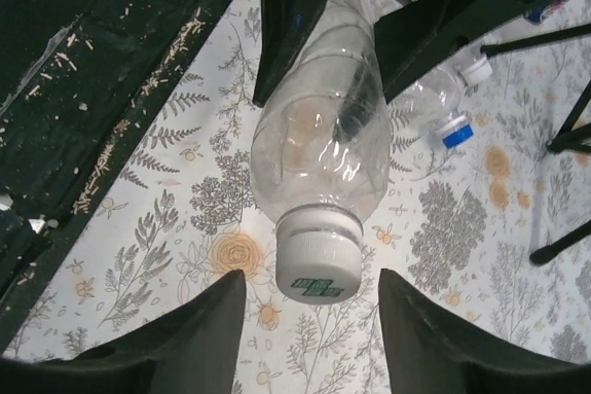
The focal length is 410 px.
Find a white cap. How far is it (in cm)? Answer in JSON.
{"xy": [319, 238], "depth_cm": 13.0}
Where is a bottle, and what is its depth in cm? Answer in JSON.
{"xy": [319, 164], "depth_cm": 14.6}
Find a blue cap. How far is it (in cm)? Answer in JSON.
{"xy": [465, 131], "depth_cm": 39.9}
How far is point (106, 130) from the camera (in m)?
0.318
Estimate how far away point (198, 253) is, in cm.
31.7
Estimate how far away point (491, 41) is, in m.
0.514
